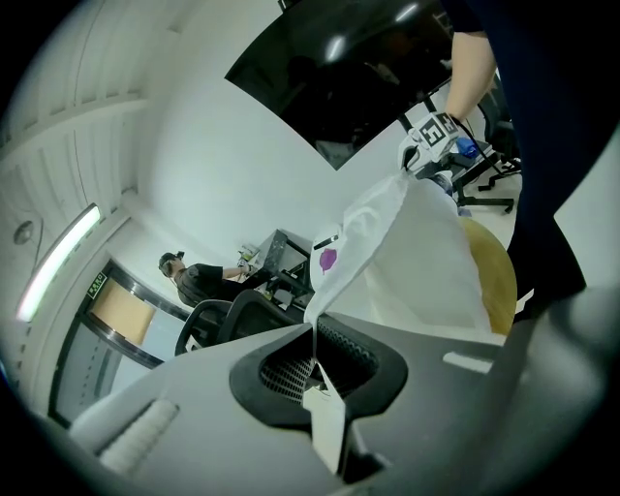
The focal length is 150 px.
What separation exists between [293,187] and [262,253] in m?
0.716

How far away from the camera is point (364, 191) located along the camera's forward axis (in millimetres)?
1166

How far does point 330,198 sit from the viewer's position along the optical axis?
1241mm

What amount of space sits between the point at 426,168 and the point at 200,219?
202.4 centimetres

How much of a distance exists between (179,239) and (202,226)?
458 millimetres

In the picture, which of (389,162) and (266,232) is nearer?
(389,162)

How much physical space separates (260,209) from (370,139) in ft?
3.699

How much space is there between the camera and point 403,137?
0.831m

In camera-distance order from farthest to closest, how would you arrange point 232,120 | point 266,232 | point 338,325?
point 266,232
point 232,120
point 338,325

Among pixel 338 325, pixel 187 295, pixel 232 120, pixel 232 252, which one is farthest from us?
pixel 232 252

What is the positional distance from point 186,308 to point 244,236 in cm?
138.8

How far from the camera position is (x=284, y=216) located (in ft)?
4.613

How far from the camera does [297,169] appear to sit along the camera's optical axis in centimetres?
108.8

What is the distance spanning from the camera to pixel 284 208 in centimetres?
134.6

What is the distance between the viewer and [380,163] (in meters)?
0.993

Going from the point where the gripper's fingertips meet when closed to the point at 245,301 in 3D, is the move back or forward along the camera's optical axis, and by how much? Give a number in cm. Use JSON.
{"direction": "forward", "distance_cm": 35.9}

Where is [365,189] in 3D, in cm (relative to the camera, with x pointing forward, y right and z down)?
(115.6, 45.1, -46.1)

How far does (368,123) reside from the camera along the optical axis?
20.14 inches

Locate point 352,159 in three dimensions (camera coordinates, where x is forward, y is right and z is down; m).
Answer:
(1.004, 0.303, -0.644)

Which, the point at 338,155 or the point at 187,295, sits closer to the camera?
the point at 338,155

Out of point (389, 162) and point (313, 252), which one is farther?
point (313, 252)

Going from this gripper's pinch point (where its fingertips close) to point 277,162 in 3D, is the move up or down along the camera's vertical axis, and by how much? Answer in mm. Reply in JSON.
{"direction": "up", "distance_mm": 701}

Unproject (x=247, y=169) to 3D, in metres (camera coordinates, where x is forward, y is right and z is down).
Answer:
(1.097, -0.544, -0.631)

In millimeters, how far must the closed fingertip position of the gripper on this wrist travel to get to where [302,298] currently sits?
1567

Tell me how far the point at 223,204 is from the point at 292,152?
88.3 centimetres

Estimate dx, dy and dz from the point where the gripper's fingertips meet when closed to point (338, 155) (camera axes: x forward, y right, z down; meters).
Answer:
(0.510, 0.115, -0.468)

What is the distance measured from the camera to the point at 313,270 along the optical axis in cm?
127.6
